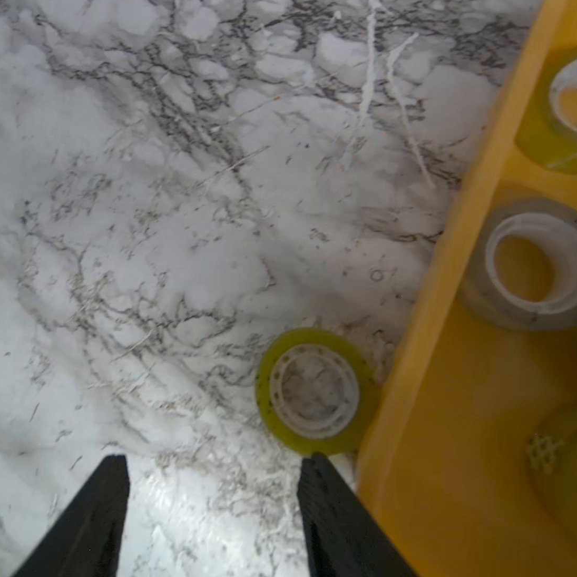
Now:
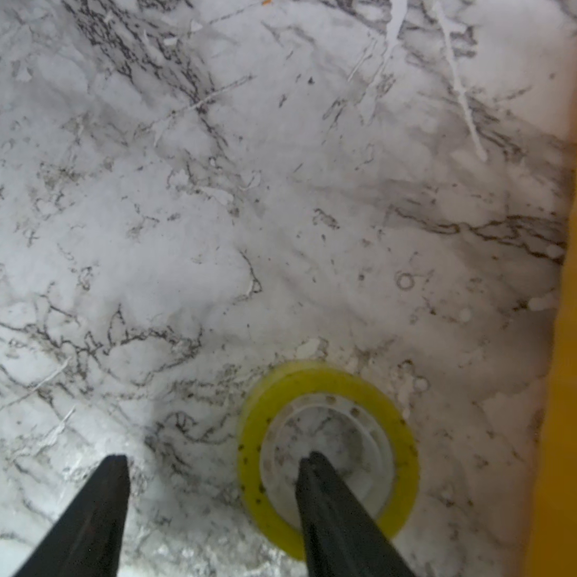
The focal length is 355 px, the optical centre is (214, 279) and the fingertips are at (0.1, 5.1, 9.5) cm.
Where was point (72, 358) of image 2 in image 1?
[154, 329]
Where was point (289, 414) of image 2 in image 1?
[294, 368]
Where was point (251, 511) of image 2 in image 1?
[269, 434]
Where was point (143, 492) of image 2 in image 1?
[197, 417]
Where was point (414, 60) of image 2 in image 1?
[379, 126]
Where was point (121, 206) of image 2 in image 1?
[185, 233]
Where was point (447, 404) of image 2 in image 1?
[403, 358]
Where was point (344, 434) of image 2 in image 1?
[335, 382]
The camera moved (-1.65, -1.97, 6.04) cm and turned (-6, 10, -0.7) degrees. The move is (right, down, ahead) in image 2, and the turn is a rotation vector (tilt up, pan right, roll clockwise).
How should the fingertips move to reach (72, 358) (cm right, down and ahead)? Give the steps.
In image 1: (154, 329)
Lens distortion: small
With the camera's turn undone = (154, 329) rotated by (6, -10, 0.7) degrees = (88, 292)
Parallax in y = 292 - 358 = -66 px
Pixels from centre = 292 - 279 = 13 px
Depth = (focal length * move down - pixels from centre * move ahead) / parallax = (355 * (-1.97) - 13 * 6.04) / (-66) = (-699.35 - 78.52) / (-66) = -777.87 / (-66) = 11.8 cm
Right of the camera ~ -4.7 cm
Down from the camera ~ 2.4 cm
From the fingertips = (right, down, depth) - fingertips = (-4.7, 2.4, 11.8) - (0.1, 5.1, 9.5) = (-4.8, -2.7, 2.3) cm
Between the fingers? no
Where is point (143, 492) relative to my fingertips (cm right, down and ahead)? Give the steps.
In image 1: (197, 417)
Lens distortion: small
With the camera's turn undone = (197, 417) rotated by (6, -10, 0.7) degrees = (134, 378)
Parallax in y = 378 - 492 = -114 px
Pixels from centre = 378 - 279 = 99 px
Depth = (focal length * move down - pixels from centre * move ahead) / parallax = (355 * (-1.97) - 99 * 6.04) / (-114) = (-699.35 - 597.96) / (-114) = -1297.31 / (-114) = 11.4 cm
Right of the camera ~ -2.3 cm
Down from the camera ~ 6.4 cm
From the fingertips = (right, down, depth) - fingertips = (-2.3, 6.4, 11.4) - (0.1, 5.1, 9.5) = (-2.4, 1.3, 1.9) cm
Between the fingers? no
